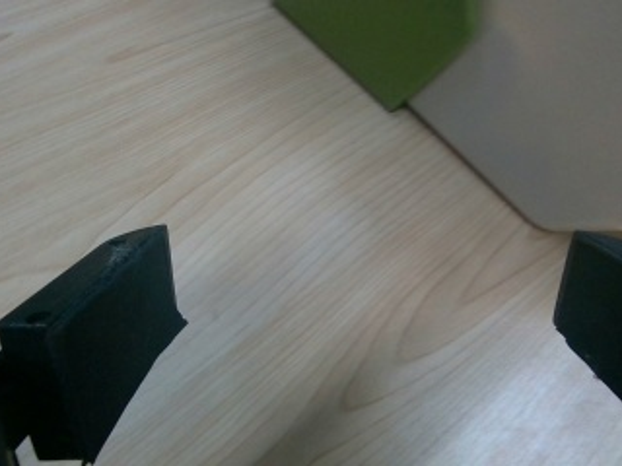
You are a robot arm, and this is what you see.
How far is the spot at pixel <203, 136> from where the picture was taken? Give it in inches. It's 8.6 in away.
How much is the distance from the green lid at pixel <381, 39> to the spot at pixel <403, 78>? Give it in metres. About 0.021 m.
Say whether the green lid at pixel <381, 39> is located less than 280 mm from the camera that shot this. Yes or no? yes
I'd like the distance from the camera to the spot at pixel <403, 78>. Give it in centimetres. Around 20.7 cm.
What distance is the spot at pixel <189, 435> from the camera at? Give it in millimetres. The camera is 153 mm from the spot at pixel <189, 435>.
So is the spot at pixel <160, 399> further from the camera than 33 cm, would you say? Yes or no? no
